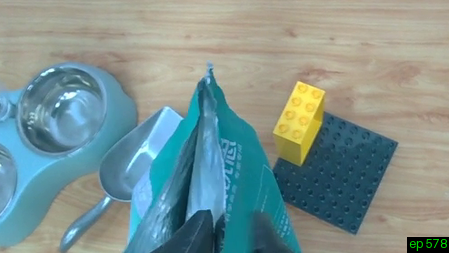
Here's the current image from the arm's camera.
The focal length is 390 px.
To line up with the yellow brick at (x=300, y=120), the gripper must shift right.
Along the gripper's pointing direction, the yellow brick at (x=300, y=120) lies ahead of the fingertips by 22 cm.
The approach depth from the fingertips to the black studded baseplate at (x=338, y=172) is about 23 cm.
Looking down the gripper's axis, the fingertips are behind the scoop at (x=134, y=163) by 27 cm.
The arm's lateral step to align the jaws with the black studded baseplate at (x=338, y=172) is 13 cm right.
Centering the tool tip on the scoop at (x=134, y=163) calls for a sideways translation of 14 cm left.
